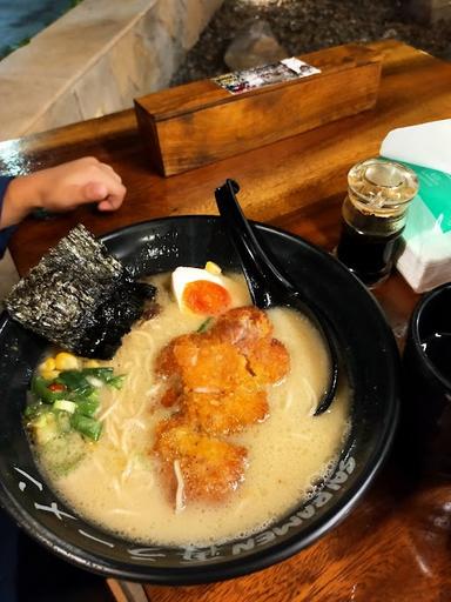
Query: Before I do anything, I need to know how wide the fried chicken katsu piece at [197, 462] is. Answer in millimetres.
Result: roughly 53 mm
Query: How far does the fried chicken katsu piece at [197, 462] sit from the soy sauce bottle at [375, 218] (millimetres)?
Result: roughly 190 mm
